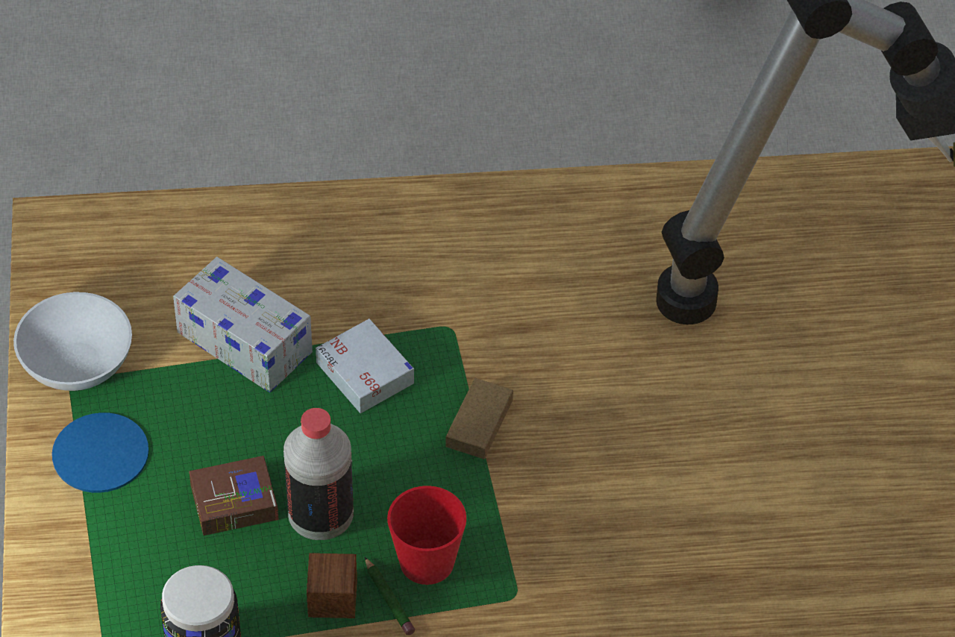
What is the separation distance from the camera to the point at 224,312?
120.71 inches

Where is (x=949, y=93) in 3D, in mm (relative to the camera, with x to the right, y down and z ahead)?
(500, -239, 2952)

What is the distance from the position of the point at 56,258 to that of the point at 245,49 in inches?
47.67

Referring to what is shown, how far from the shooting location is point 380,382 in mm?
3056

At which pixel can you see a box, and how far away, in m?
(365, 365), 3.070 m

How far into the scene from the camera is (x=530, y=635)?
113.69 inches

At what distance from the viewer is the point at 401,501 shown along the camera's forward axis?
290.0cm

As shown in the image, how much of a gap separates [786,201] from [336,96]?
1.194 meters

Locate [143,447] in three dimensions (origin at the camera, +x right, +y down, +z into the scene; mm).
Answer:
(-363, 140, 3027)

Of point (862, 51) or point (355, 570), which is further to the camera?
point (862, 51)

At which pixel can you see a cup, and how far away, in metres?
(427, 532), 2.949 metres

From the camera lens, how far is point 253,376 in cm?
308.0

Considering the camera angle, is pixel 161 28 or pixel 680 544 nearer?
pixel 680 544

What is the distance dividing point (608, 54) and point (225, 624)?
1773 mm

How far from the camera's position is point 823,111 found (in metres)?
4.283

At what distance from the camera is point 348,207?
325.1cm

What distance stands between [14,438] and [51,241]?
283mm

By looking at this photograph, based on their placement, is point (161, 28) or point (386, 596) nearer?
point (386, 596)

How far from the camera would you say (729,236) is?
323.1 cm
